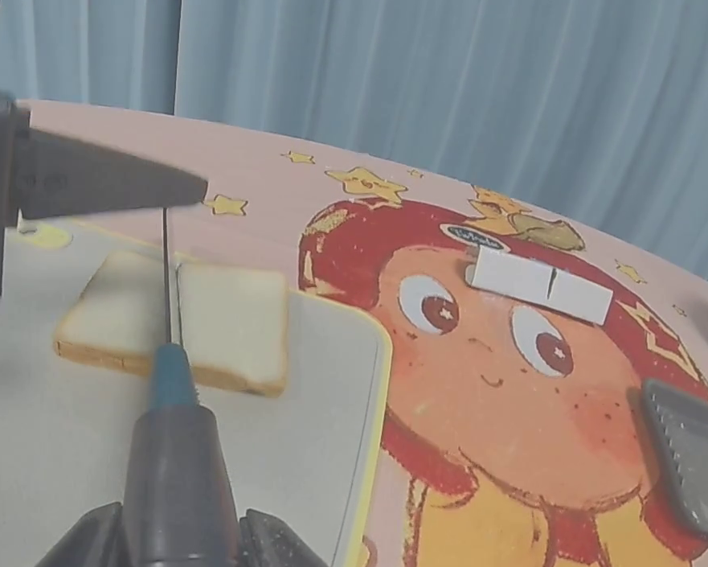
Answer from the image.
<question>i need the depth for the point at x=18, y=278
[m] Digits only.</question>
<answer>0.176</answer>
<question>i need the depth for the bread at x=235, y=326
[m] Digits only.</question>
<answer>0.189</answer>
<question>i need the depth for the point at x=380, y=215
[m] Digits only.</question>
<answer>0.373</answer>
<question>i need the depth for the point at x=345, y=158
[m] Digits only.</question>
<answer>0.482</answer>
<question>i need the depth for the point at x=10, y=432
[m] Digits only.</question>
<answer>0.113</answer>
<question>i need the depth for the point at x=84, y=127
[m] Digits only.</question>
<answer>0.393</answer>
